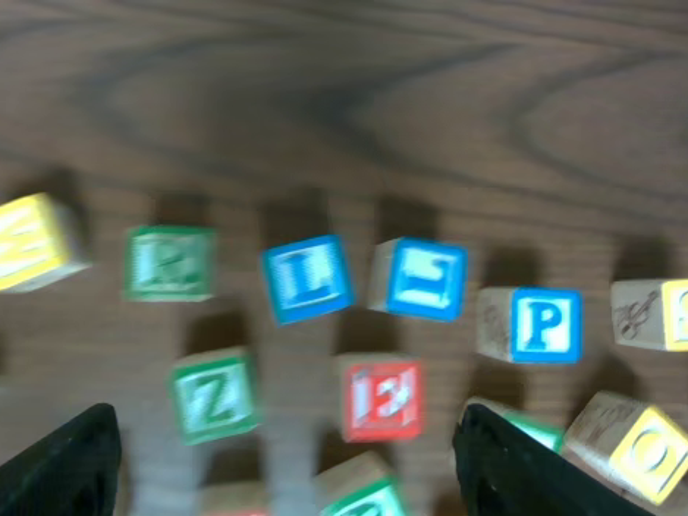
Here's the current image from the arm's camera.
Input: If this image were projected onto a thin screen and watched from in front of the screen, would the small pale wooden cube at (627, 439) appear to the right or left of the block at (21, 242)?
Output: right
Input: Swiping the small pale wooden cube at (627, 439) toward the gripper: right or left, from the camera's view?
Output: left
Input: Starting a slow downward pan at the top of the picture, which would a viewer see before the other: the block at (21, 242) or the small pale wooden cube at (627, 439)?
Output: the block
